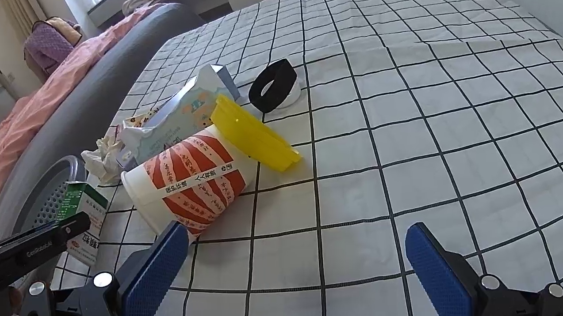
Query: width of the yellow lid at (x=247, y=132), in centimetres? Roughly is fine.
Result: 2 cm
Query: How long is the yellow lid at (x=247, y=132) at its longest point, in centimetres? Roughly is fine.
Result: 7 cm
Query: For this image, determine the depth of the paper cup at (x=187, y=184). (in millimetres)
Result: 159 mm
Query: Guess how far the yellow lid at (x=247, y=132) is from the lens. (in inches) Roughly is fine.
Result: 7 in
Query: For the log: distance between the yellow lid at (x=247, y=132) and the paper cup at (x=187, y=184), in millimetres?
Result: 50 mm
